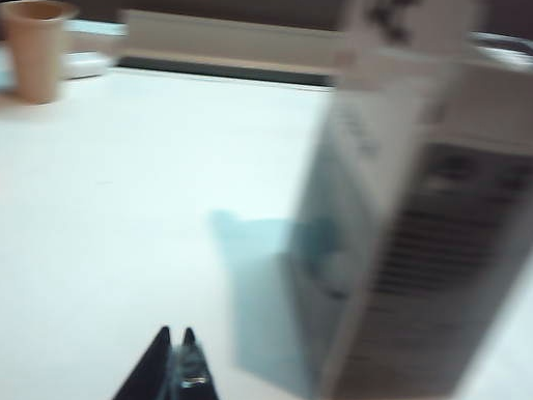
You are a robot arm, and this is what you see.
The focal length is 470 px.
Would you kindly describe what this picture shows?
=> A blurry view of a white tabletop shows a tall grey and white carton on the right, a bluish patch beside it, a brown cup in the back left corner, and dark gripper tips at the bottom edge.
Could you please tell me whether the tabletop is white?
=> Yes, the tabletop is white.
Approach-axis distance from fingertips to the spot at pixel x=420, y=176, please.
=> ~8.3cm
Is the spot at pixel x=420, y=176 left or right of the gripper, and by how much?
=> Right: 8.1cm
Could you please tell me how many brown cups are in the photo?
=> Just one
